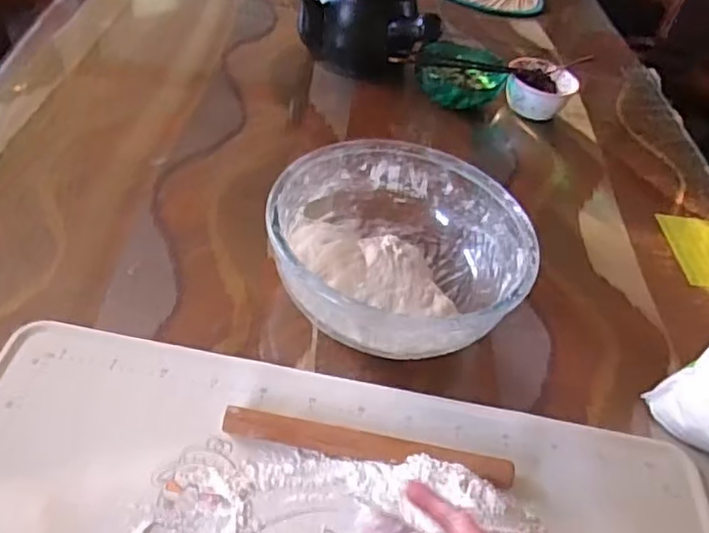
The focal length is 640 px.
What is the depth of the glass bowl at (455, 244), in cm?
71.6
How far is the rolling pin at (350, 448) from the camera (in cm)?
59.0
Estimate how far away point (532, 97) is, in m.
1.081
